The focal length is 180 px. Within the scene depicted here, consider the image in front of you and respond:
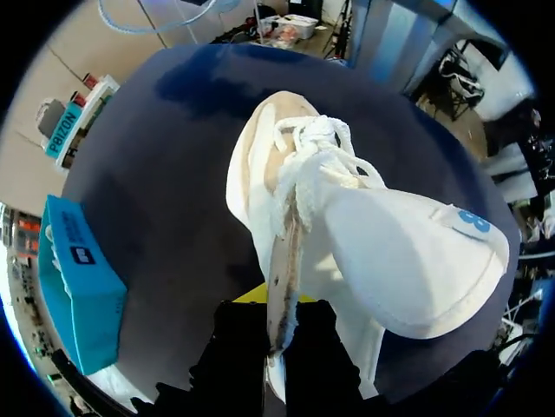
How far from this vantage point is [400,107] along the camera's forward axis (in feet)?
0.888

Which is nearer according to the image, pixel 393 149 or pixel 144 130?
pixel 393 149

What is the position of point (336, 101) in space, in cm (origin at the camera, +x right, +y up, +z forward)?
(11.3, 20.7, 28.2)

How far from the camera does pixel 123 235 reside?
0.271 metres

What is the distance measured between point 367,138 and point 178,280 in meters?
0.384

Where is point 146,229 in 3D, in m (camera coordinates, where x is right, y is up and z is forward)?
(-0.232, -0.030, 0.268)

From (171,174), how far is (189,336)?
281 millimetres

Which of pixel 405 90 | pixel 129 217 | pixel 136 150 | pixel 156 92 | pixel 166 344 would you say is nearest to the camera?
pixel 166 344

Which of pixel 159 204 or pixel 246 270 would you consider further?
pixel 159 204

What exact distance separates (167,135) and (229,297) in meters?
0.326

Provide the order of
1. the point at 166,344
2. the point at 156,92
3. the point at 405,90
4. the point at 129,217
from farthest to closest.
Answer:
the point at 405,90 > the point at 156,92 > the point at 129,217 > the point at 166,344

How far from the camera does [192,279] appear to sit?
0.245 metres

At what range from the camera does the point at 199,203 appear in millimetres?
267

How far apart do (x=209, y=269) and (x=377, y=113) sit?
396 millimetres

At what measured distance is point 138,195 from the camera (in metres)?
0.283

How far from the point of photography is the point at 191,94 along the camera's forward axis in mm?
321

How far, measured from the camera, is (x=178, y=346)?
22.4 centimetres

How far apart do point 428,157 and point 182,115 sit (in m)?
0.499

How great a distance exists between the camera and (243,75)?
0.316 m

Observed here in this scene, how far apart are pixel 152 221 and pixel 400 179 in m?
0.425

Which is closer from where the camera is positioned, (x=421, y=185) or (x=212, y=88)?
(x=421, y=185)

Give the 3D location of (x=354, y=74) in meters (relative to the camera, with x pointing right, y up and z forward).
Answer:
(0.174, 0.308, 0.295)

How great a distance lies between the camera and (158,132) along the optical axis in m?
0.309
